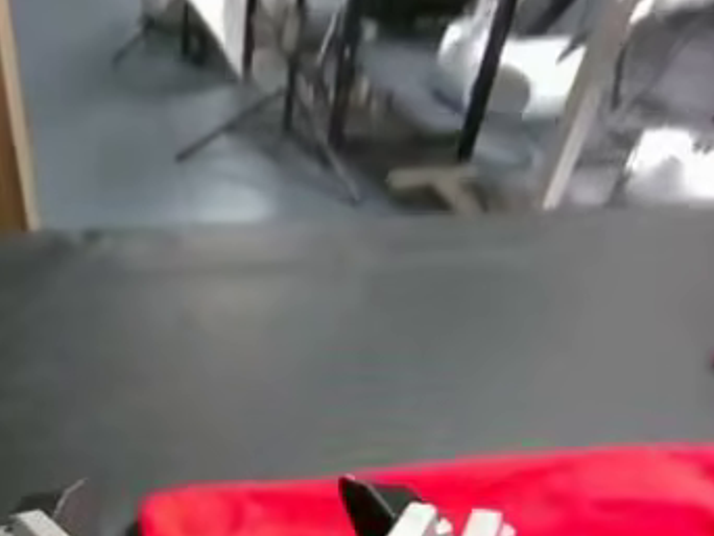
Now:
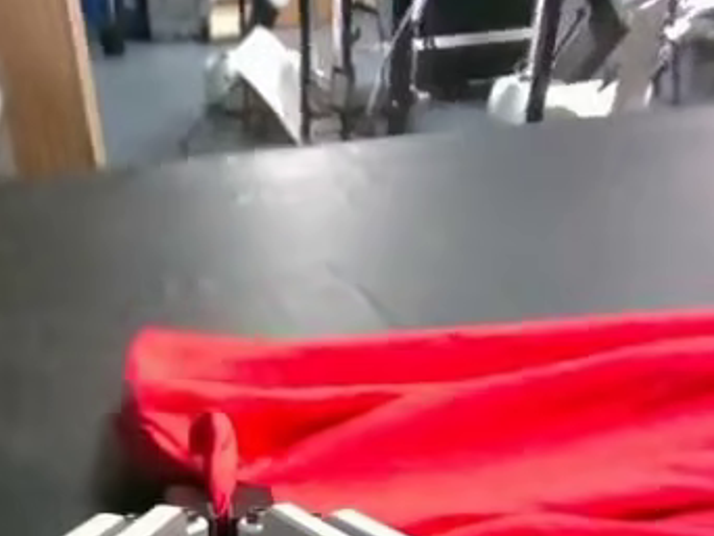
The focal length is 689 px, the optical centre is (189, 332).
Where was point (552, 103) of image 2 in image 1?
[504, 63]
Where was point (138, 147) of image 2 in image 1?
[67, 62]
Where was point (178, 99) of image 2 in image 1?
[112, 7]
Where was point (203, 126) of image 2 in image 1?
[139, 42]
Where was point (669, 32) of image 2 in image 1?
[635, 17]
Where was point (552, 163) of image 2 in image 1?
[584, 295]
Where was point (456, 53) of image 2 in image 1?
out of view
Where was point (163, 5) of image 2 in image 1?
out of view
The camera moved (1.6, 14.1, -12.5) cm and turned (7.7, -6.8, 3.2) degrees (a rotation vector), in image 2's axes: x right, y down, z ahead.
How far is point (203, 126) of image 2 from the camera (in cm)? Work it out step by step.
In image 1: (139, 42)
Lens distortion: small
With the camera's turn undone = (139, 42) rotated by (-7.7, 6.8, -3.2) degrees = (209, 147)
Parallax in y = 147 - 126 = 21 px
Pixels from centre = 147 - 332 = -185 px
Depth = (focal length * move down - pixels from centre * move ahead) / parallax = (689 * 14.1 - (-185) * (-12.5)) / 21 = (9714.9 - 2312.5) / 21 = 7402.4 / 21 = 352.5 cm
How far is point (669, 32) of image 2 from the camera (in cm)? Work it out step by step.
In image 1: (635, 17)
Lens distortion: small
With the camera's turn undone = (635, 17) rotated by (-7.7, 6.8, -3.2) degrees = (714, 75)
Parallax in x = 714 - 669 = 45 px
Pixels from centre = 714 - 189 = 525 px
Depth = (focal length * move right - pixels from centre * move ahead) / parallax = (689 * 1.6 - 525 * (-12.5)) / 45 = (1102.4 - (-6562.5)) / 45 = 7664.9 / 45 = 170.3 cm
